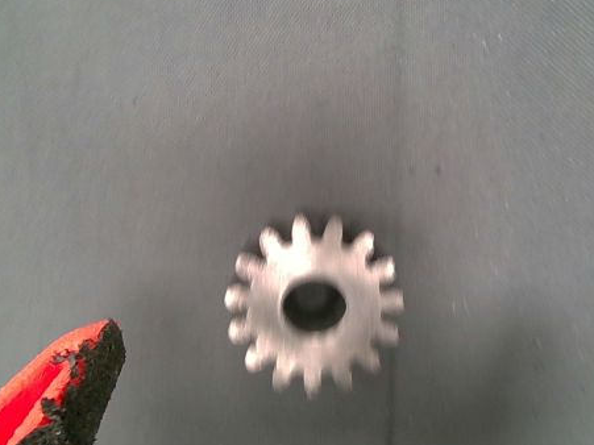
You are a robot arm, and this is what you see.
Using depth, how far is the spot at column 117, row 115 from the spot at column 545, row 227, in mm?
122 mm.
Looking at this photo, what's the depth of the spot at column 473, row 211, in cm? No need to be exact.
14 cm.
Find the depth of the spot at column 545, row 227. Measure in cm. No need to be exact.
14 cm.
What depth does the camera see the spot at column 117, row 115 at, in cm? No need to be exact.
14 cm.
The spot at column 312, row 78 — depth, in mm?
136 mm.
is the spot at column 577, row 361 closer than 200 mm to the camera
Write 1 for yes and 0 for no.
1
